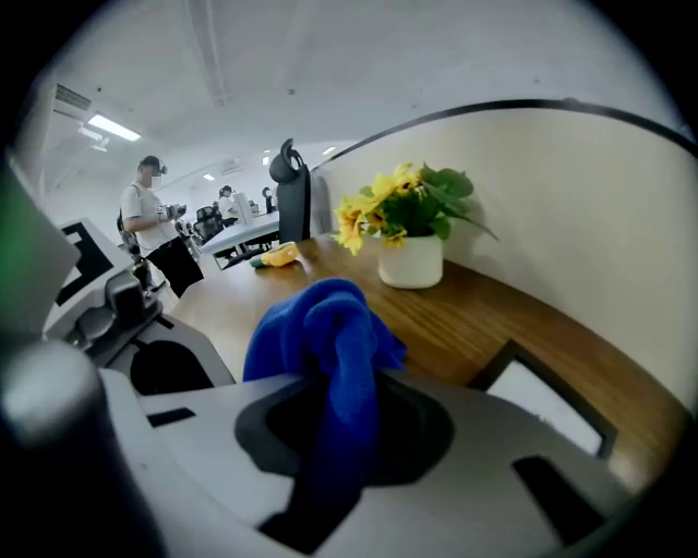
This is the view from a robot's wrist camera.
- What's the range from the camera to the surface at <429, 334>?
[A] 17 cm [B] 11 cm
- A
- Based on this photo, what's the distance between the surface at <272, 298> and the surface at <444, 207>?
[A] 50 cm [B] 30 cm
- B
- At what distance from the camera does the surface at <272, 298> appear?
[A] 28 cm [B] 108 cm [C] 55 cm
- A
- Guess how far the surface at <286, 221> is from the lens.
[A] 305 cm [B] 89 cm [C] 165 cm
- B
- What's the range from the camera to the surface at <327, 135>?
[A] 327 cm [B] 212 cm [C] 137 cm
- A
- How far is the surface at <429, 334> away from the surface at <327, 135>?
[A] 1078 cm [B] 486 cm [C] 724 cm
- B
